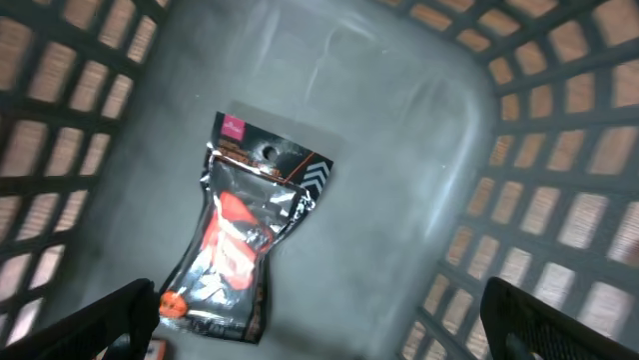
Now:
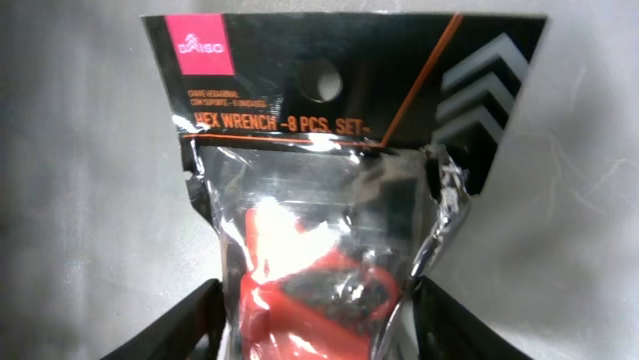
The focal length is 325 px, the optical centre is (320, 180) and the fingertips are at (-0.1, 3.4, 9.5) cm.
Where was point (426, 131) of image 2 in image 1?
[299, 182]
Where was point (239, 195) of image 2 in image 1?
[221, 184]
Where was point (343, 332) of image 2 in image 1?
[248, 248]
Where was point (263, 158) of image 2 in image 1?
[236, 172]
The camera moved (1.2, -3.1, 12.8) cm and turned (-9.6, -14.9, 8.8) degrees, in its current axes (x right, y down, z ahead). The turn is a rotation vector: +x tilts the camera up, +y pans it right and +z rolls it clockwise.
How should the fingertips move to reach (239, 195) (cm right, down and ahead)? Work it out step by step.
Match in image 1: (221, 184)
Lens distortion: small
With the camera's turn undone = (221, 184) rotated by (9.6, 14.9, -8.8) degrees = (305, 138)
Disparity in x = 305 - 239 = 66 px
Pixels from centre = 305 - 320 = -15 px
Depth = (focal length · move right - pixels from centre · move ahead) / disparity = (325 · 1.2 - (-15) · 12.8) / 66 = (390 - (-192)) / 66 = 582 / 66 = 8.8 cm
Right of the camera = (x - centre x) · depth / focal length = (239 - 320) · 8.8 / 325 = -2.2 cm
Down from the camera = (y - centre y) · depth / focal length = (195 - 180) · 8.8 / 325 = 0.4 cm
From the fingertips = (right, down, depth) - fingertips = (-2.2, 0.4, 8.8) - (-0.1, 3.4, 9.5) = (-2.1, -3.0, -0.7) cm
Is that point where the fingertips would close? no
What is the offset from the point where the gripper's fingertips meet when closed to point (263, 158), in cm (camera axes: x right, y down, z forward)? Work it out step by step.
Match in image 1: (236, 172)
Lens distortion: small
With the camera's turn undone = (236, 172) rotated by (9.6, 14.9, -8.8) degrees = (317, 124)
Disparity in x = 317 - 263 = 54 px
Pixels from centre = 317 - 320 = -3 px
Depth = (focal length · move right - pixels from centre · move ahead) / disparity = (325 · 1.2 - (-3) · 12.8) / 54 = (390 - (-38.4)) / 54 = 428.4 / 54 = 7.9 cm
Right of the camera = (x - centre x) · depth / focal length = (263 - 320) · 7.9 / 325 = -1.4 cm
Down from the camera = (y - centre y) · depth / focal length = (158 - 180) · 7.9 / 325 = -0.5 cm
From the fingertips = (right, down, depth) - fingertips = (-1.4, -0.5, 7.9) - (-0.1, 3.4, 9.5) = (-1.3, -3.9, -1.6) cm
Is that point where the fingertips would close? no
